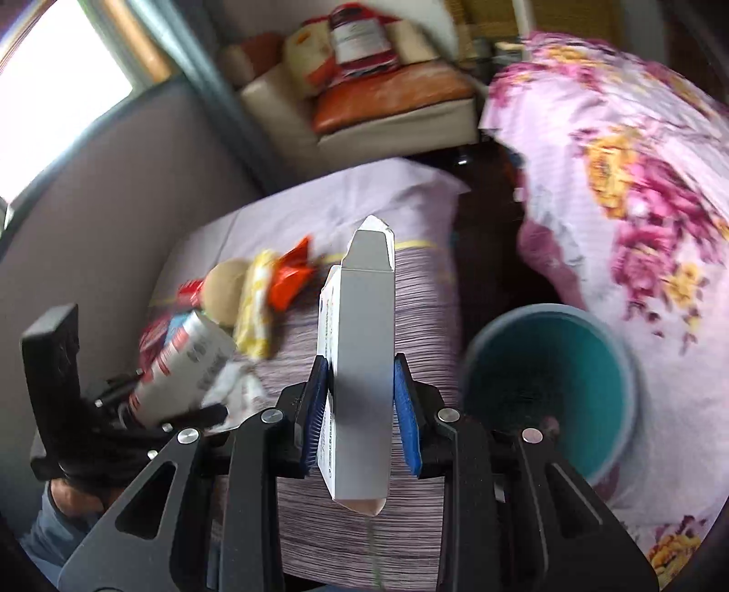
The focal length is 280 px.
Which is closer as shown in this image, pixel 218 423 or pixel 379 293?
pixel 379 293

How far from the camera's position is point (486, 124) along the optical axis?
0.573 metres

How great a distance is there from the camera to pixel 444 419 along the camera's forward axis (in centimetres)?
7.6

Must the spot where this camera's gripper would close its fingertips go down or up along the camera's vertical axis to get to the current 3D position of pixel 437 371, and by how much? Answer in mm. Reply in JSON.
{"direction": "down", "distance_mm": 35}

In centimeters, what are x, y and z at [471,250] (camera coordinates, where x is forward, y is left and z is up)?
(96.9, -41.1, 16.2)

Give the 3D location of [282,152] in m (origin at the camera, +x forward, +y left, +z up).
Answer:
(1.003, 0.313, 0.575)

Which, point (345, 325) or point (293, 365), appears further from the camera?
point (293, 365)

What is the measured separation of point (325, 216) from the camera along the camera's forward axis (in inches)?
16.30

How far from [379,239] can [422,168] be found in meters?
0.354

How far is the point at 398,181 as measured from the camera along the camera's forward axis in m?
0.399

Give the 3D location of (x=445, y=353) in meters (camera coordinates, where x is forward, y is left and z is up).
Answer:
(0.254, -0.082, -0.056)

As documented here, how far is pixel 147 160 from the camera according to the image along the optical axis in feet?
1.927

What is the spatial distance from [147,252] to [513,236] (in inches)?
47.08

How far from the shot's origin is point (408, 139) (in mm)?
967

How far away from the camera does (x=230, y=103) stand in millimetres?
768

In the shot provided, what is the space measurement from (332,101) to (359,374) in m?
1.212

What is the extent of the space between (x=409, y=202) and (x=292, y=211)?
20.4 cm

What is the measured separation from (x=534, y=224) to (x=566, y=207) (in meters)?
0.138

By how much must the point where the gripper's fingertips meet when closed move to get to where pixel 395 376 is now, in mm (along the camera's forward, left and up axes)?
(-15, -14, 2)

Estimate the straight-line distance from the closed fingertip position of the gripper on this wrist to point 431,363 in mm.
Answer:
139

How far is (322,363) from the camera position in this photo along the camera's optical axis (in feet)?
0.398

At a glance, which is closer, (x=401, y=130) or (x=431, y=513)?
(x=431, y=513)

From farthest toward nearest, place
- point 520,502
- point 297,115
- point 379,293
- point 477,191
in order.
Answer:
point 477,191
point 297,115
point 379,293
point 520,502

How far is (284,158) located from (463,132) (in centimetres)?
73.8

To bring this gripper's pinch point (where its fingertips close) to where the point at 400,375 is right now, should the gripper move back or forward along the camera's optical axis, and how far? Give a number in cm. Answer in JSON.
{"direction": "back", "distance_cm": 2.1}

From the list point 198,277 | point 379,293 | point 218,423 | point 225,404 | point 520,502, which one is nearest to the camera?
point 520,502

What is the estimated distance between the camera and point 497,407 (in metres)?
0.391
